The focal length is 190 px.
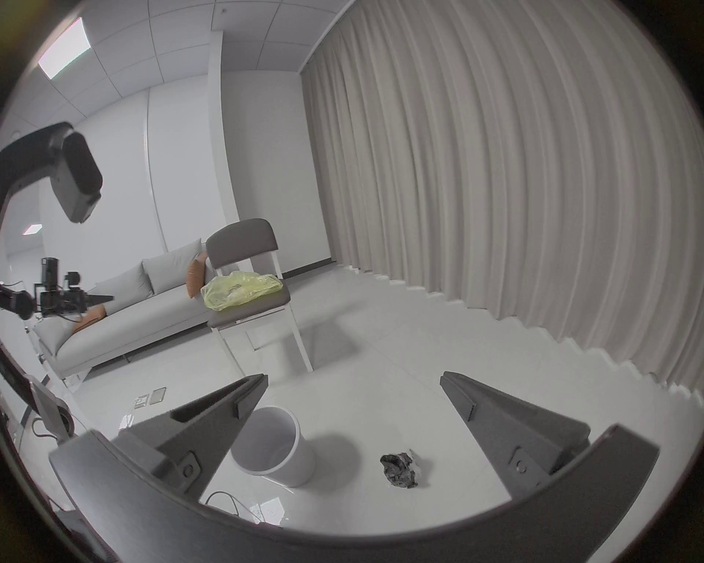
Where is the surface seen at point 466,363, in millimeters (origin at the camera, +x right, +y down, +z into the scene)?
(545, 383, 767)

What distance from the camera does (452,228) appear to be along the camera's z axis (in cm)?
107.3

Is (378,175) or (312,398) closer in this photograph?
(312,398)

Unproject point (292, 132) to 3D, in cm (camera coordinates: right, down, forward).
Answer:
(-76.8, -194.3, 200.6)

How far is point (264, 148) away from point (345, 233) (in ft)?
4.89

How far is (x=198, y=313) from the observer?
1.30 metres

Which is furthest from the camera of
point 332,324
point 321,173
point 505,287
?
point 321,173

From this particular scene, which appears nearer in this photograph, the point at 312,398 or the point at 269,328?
the point at 312,398

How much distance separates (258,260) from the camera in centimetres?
222.6

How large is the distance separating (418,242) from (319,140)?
5.903ft

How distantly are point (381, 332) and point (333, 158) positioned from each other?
192.2 cm

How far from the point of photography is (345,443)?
0.55m

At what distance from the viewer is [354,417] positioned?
65.1 centimetres

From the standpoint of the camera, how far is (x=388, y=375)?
2.692 feet

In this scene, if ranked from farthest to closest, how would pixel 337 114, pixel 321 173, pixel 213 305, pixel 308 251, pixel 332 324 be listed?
pixel 308 251 → pixel 321 173 → pixel 337 114 → pixel 332 324 → pixel 213 305

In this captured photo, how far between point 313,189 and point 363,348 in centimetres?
216.6

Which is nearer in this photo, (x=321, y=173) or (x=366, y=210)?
(x=366, y=210)

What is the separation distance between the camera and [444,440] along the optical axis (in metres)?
0.49

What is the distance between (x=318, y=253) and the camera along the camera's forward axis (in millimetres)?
2634

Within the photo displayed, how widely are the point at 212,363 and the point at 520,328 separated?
195.9 centimetres

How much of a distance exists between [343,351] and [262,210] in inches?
77.69

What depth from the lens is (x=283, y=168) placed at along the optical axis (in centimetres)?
209.3

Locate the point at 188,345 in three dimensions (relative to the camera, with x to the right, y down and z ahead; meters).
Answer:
(-1.410, 0.545, 1.274)
